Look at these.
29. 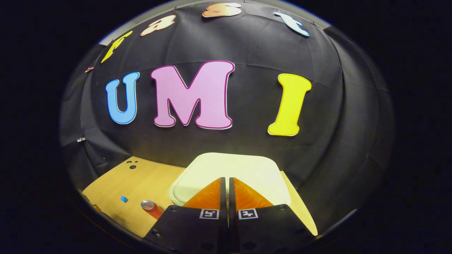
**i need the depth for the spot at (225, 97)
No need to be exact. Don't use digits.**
Forty centimetres

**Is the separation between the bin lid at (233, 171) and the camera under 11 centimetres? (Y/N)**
N

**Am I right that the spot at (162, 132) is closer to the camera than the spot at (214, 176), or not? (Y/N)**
N

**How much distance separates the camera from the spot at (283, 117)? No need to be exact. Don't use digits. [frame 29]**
Forty-one centimetres

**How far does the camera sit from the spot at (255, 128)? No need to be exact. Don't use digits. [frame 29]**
Forty-four centimetres

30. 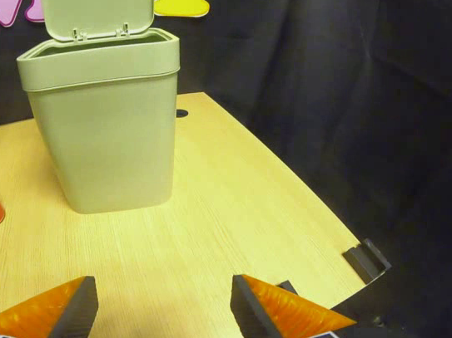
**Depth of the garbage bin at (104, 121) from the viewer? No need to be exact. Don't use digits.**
Twenty-nine centimetres

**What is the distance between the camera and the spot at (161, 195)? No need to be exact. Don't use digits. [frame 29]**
Thirty-seven centimetres

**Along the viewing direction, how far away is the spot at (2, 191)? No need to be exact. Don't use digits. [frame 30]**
Thirty-eight centimetres

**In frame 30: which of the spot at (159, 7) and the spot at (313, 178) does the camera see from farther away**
The spot at (313, 178)

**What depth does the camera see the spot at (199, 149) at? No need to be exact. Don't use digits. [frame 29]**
Fifty-one centimetres

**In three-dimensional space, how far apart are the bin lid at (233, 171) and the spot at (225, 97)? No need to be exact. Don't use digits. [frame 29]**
Twenty-nine centimetres

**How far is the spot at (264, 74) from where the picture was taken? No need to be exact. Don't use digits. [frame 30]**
Eighty-two centimetres

